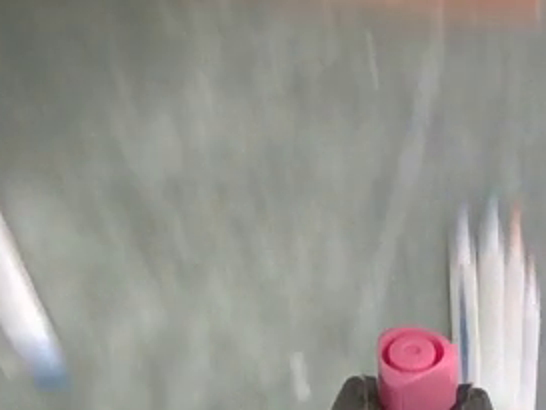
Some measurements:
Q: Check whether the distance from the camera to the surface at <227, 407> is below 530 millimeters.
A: Yes.
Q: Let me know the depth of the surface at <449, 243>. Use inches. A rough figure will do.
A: ~15 inches.
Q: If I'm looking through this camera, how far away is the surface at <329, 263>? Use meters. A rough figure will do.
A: ~0.35 meters.
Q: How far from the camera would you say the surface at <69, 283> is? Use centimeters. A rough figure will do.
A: ~29 centimeters.
